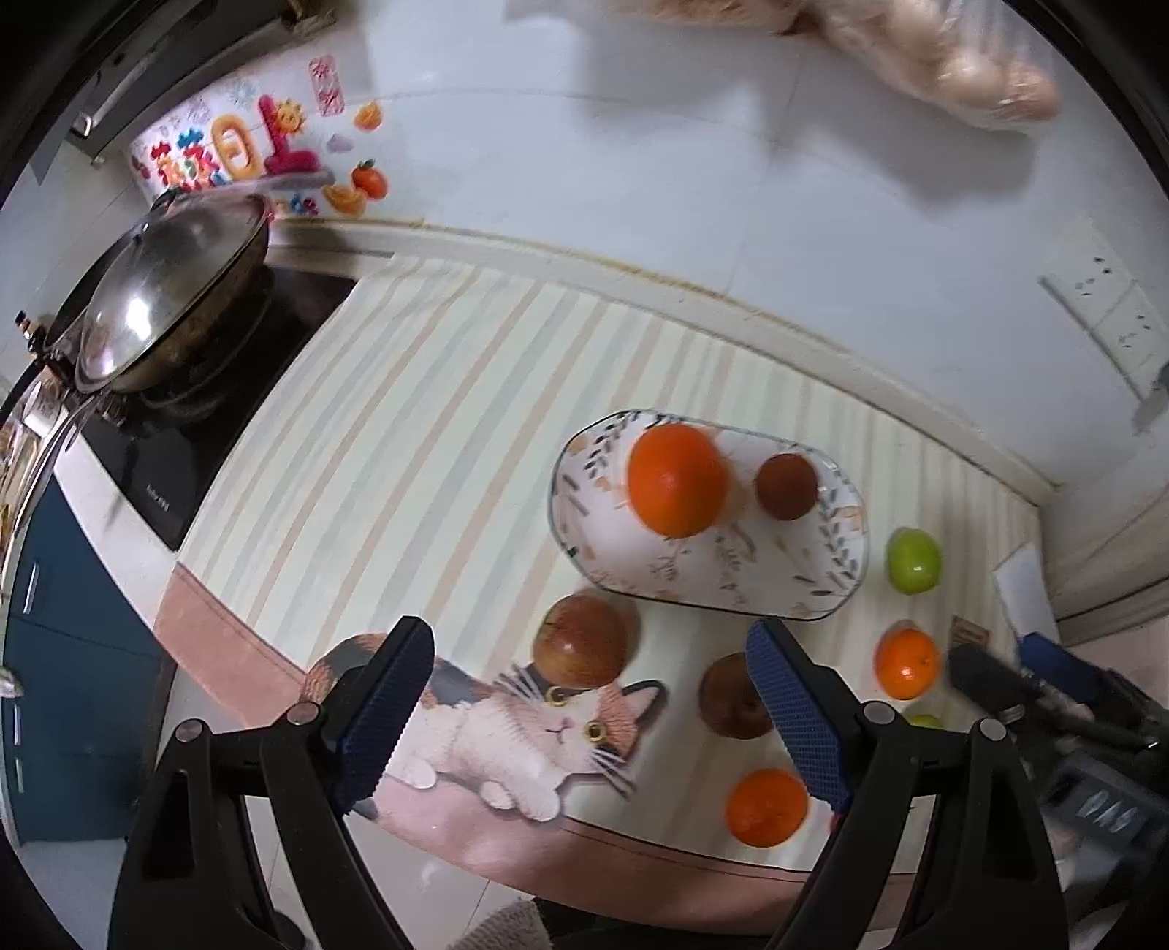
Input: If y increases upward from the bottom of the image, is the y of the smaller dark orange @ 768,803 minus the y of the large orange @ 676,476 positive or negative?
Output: negative
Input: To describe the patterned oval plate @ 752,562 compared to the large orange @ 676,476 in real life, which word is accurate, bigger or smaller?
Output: bigger
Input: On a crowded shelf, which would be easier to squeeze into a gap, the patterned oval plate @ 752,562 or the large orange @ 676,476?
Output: the large orange
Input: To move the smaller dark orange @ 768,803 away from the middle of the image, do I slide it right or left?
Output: right
